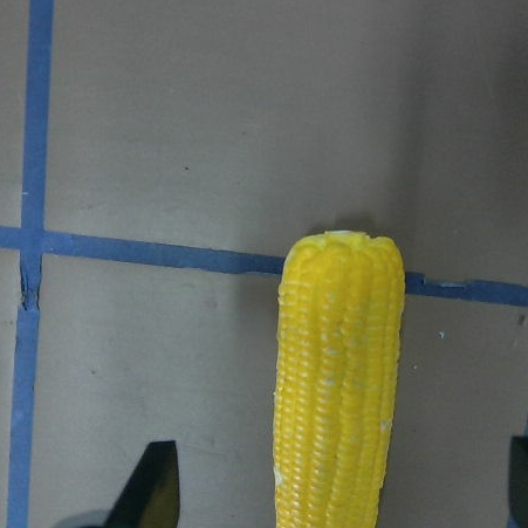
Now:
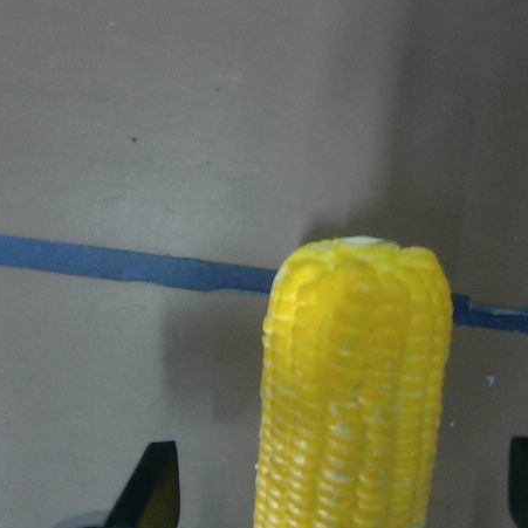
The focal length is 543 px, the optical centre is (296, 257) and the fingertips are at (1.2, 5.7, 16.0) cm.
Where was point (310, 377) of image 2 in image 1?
[309, 318]
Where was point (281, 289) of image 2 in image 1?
[290, 264]
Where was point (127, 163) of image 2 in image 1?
[181, 184]
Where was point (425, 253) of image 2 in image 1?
[387, 240]
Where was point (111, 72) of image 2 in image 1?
[171, 122]
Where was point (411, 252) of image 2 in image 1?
[377, 240]
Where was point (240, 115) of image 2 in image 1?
[260, 150]
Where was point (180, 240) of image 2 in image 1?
[219, 237]
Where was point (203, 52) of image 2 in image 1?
[234, 108]
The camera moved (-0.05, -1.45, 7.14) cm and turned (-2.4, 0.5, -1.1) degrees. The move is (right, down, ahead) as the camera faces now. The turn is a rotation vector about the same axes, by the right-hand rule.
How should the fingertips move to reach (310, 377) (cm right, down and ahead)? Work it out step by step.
Match in image 1: (309, 318)
Lens distortion: small
Without the rotation = (309, 318) rotated by (2.4, -0.5, 1.1) degrees = (303, 295)
Shift in y = 295 − 377 = -82 px
Pixels from centre = 295 − 257 = 38 px
Depth = (focal length × move down − pixels from centre × move ahead) / shift = (543 × (-1.45) − 38 × 7.14) / (-82) = (-787.35 − 271.32) / (-82) = -1058.67 / (-82) = 12.9 cm
Right of the camera = (x − centre x) × depth / focal length = (310 − 296) × 12.9 / 543 = 0.3 cm
Down from the camera = (y − centre y) × depth / focal length = (377 − 257) × 12.9 / 543 = 2.9 cm
Offset = (right, down, depth) − fingertips = (0.3, 2.9, 12.9) − (1.2, 5.7, 16.0) = (-0.9, -2.8, -3.1) cm
Between the fingers? no
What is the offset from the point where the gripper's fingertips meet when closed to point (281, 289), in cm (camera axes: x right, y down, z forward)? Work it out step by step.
Match in image 1: (290, 264)
Lens distortion: small
Without the rotation = (290, 264) rotated by (2.4, -0.5, 1.1) degrees = (285, 241)
Shift in y = 241 − 289 = -48 px
Pixels from centre = 241 − 257 = -16 px
Depth = (focal length × move down − pixels from centre × move ahead) / shift = (543 × (-1.45) − (-16) × 7.14) / (-48) = (-787.35 − (-114.24)) / (-48) = -673.11 / (-48) = 14.0 cm
Right of the camera = (x − centre x) × depth / focal length = (281 − 296) × 14.0 / 543 = -0.4 cm
Down from the camera = (y − centre y) × depth / focal length = (289 − 257) × 14.0 / 543 = 0.8 cm
Offset = (right, down, depth) − fingertips = (-0.4, 0.8, 14.0) − (1.2, 5.7, 16.0) = (-1.6, -4.9, -2.0) cm
Between the fingers? no
